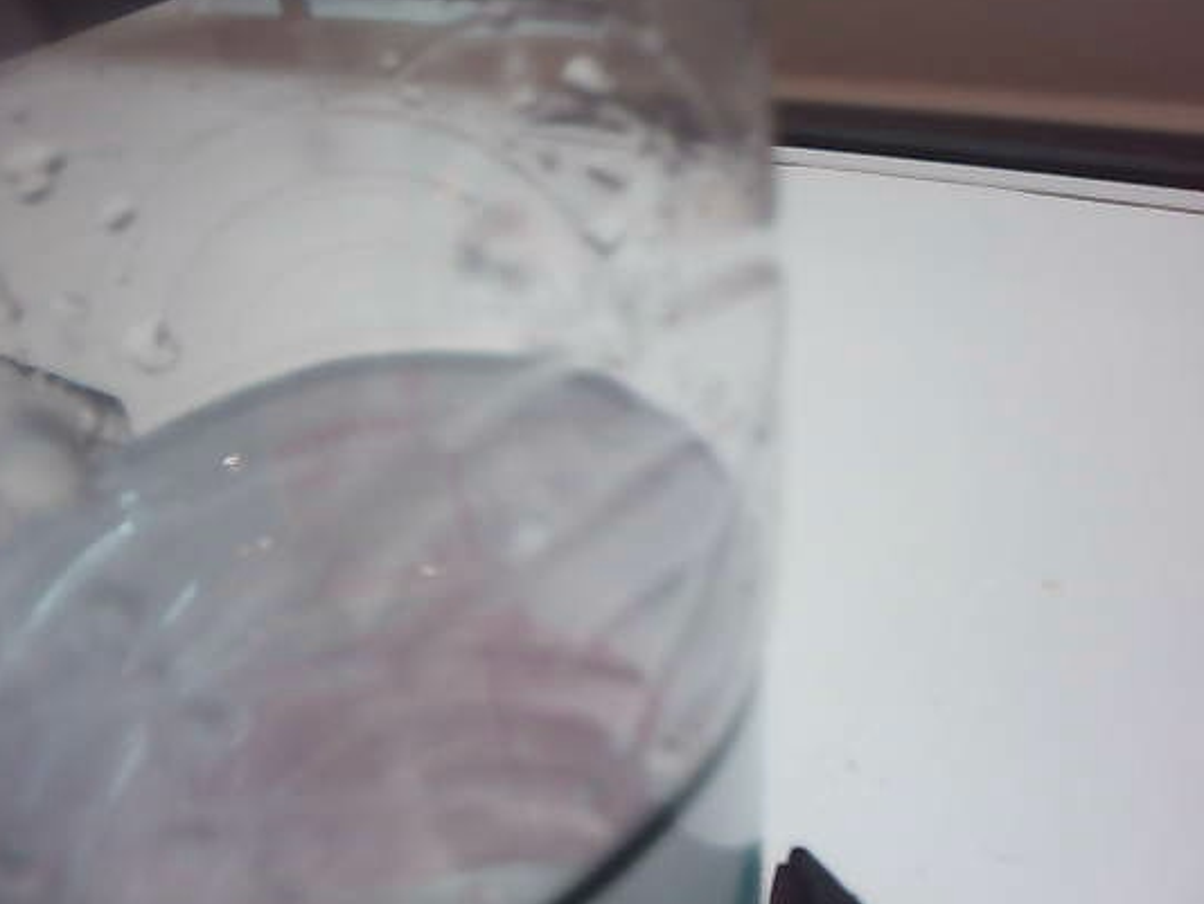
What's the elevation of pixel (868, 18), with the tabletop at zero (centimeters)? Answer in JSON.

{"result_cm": 3.1}

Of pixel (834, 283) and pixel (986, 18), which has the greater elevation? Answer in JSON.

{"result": "pixel (986, 18)"}

